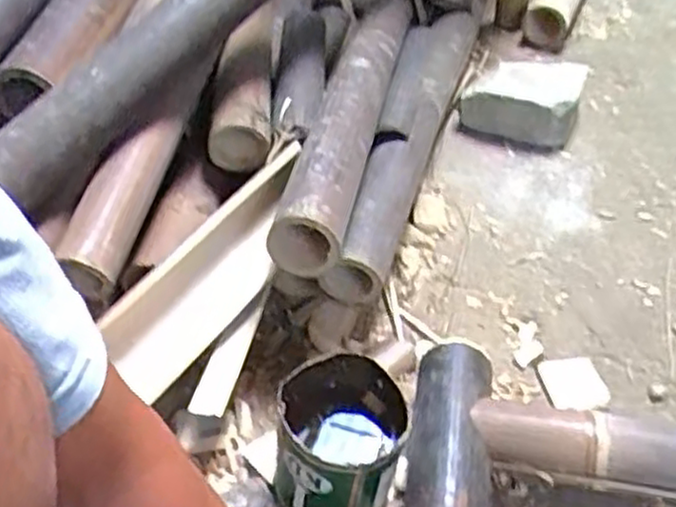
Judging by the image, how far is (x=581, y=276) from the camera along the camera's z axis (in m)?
0.837

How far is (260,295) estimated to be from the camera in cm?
71.3

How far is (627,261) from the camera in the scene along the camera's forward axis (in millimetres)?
854

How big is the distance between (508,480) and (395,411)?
12.3 cm

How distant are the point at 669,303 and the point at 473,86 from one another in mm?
387

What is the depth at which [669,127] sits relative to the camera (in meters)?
1.003

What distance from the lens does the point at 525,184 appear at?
966 mm

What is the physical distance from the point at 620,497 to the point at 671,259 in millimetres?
319

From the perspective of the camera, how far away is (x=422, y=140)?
92.2 centimetres

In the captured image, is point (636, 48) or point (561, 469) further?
point (636, 48)

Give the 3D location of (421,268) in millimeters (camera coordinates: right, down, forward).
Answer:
(93, 17, 856)

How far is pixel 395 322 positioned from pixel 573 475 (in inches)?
9.29

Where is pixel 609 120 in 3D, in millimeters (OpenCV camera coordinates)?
(364, -178, 1037)

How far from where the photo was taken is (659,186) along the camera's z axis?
0.908 metres

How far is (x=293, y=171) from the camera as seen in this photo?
27.66 inches

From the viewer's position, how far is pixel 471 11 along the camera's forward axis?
1141mm

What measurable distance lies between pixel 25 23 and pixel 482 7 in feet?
2.181

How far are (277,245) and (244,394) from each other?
0.523 ft

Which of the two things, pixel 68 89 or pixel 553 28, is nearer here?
pixel 68 89

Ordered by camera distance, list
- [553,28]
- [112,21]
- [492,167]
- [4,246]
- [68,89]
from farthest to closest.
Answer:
1. [553,28]
2. [492,167]
3. [112,21]
4. [68,89]
5. [4,246]

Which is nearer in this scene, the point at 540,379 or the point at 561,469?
the point at 561,469

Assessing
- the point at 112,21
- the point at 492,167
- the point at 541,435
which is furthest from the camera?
the point at 492,167

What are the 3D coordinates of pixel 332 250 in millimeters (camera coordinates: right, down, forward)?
(-5, -2, 651)
